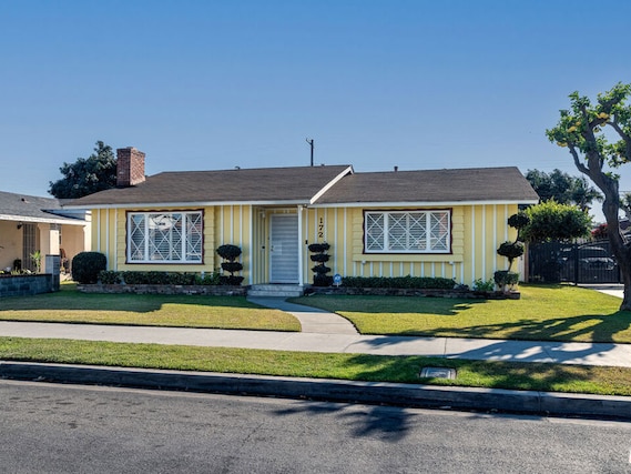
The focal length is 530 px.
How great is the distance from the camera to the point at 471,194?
51.6 feet

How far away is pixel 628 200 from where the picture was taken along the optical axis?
47.6m

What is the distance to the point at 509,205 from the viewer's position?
15.5 m

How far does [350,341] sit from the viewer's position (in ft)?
29.5

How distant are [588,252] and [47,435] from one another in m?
21.8

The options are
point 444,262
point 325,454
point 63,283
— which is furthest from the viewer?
point 63,283

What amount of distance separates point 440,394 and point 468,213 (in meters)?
10.6

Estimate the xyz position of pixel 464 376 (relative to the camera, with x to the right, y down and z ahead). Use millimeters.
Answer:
(1833, 1723, 6556)

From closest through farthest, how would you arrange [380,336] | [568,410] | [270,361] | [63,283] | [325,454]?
[325,454], [568,410], [270,361], [380,336], [63,283]

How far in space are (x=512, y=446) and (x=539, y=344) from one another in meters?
4.34

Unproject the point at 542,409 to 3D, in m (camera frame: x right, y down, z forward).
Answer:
(2.49, 1.88, 5.79)

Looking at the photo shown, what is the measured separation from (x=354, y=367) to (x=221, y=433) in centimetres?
239

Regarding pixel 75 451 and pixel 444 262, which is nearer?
pixel 75 451

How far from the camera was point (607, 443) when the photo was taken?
4817 mm

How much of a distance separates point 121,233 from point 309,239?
6427 mm

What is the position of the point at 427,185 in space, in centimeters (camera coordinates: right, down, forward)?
(368, -167, 1746)

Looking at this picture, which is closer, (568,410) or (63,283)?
(568,410)

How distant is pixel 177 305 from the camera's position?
13.9m

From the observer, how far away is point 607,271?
22043 mm

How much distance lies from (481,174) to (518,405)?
1391cm

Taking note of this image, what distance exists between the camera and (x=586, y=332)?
963cm

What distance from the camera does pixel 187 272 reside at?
17275 millimetres

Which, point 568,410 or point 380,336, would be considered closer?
point 568,410
